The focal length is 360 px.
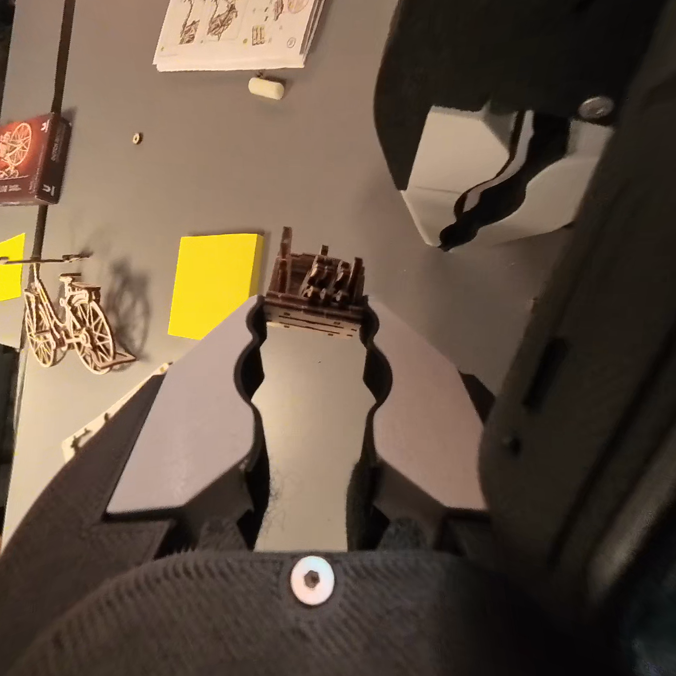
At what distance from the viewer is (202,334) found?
0.835 feet

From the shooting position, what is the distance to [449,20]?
6.7 cm

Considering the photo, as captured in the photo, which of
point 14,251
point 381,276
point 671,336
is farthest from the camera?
point 14,251

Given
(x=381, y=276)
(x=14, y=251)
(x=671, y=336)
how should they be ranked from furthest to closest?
(x=14, y=251) → (x=381, y=276) → (x=671, y=336)

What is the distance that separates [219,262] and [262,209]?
48 millimetres

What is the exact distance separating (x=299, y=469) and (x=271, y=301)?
134 mm

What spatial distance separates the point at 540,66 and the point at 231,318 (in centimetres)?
9.8

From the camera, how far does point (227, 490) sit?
0.065 meters

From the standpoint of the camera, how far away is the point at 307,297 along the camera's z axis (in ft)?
0.411

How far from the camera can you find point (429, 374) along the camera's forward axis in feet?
0.315

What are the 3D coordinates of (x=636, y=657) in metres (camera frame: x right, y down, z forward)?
(0.032, 0.035, 0.041)

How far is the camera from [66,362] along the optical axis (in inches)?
13.64

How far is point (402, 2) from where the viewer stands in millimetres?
68

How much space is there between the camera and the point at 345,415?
8.18 inches

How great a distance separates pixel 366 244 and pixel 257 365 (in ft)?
0.418

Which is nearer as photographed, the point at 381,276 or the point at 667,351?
the point at 667,351

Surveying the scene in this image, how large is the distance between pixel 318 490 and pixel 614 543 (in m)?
0.187

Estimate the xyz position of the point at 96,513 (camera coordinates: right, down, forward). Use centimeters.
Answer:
(-4.2, 3.0, 6.0)

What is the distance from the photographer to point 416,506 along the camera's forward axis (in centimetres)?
6.7

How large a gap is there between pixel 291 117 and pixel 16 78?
494 mm

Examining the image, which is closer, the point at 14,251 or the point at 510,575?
the point at 510,575

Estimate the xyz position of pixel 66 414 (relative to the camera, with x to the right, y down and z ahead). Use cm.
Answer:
(-27.2, 7.6, 33.9)
